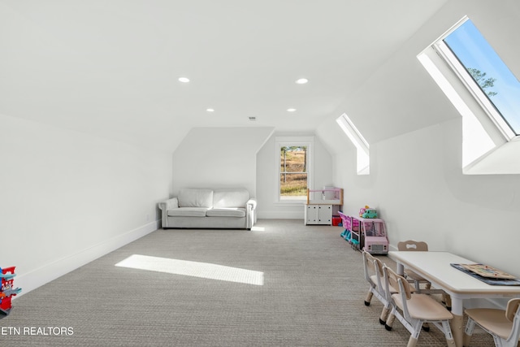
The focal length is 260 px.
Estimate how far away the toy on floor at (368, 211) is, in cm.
447.3
